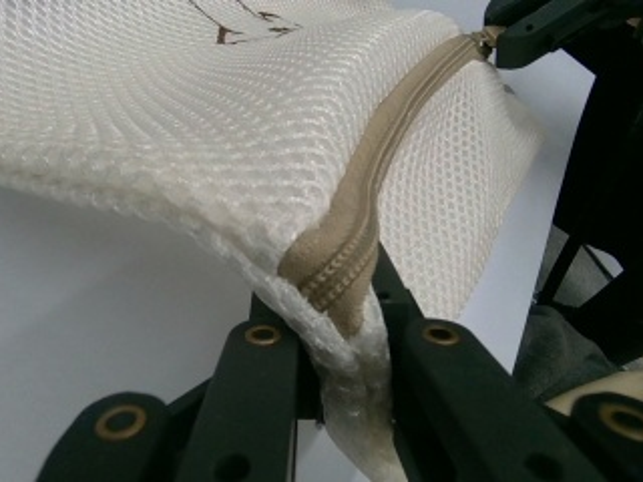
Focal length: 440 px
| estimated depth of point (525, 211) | 24 cm |
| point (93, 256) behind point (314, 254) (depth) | 4 cm |
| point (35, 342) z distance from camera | 10 cm |
